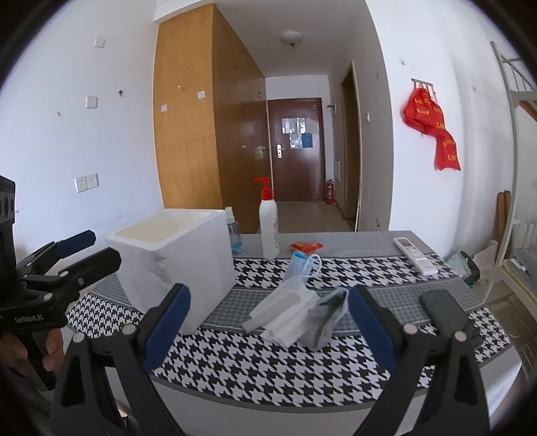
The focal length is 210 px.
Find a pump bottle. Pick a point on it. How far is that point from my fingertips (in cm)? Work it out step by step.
Where the fingertips would meet: at (270, 285), depth ≈ 12.9 cm
Pump bottle: at (269, 228), depth ≈ 47.9 cm
Forward = object depth - fingertip depth = 47.9 - 12.9 = 35.0 cm
Right of the fingertips ≈ 0.0 cm
Down from the fingertips ≈ -3.7 cm
Straight-line distance = √(forward² + right² + down²) = √(35.0² + 0.0² + (-3.7)²) = 35.2 cm
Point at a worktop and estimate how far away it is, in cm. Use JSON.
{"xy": [269, 362], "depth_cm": 23.8}
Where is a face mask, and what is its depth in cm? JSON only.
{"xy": [304, 263], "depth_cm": 33.7}
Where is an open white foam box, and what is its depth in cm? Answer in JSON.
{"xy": [175, 258], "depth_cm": 25.3}
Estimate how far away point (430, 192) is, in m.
1.167
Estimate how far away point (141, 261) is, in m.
0.244
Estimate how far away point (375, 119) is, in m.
1.365
